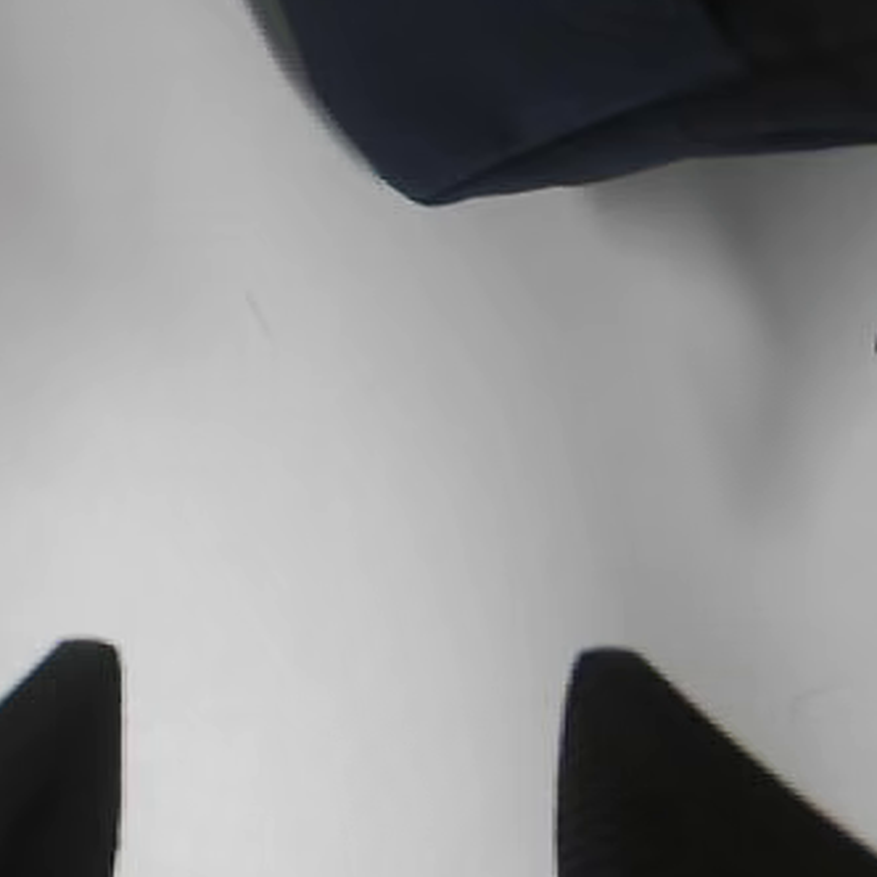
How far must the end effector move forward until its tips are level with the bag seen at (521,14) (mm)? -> Approx. 111 mm
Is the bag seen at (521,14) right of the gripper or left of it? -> Right
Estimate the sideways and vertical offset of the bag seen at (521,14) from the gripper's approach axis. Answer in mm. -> Right 27 mm; up 60 mm
